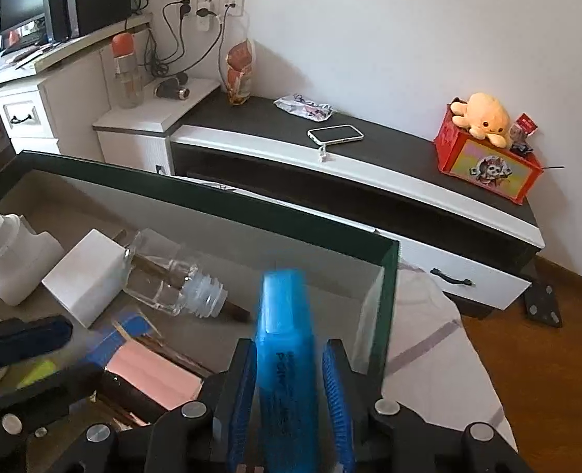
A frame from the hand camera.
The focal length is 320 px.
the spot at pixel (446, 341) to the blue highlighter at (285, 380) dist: 5 inches
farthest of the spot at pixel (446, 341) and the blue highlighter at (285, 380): the spot at pixel (446, 341)
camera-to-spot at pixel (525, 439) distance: 28 inches
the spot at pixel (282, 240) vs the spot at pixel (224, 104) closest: the spot at pixel (282, 240)
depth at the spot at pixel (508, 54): 28 inches
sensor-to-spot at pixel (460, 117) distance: 31 inches
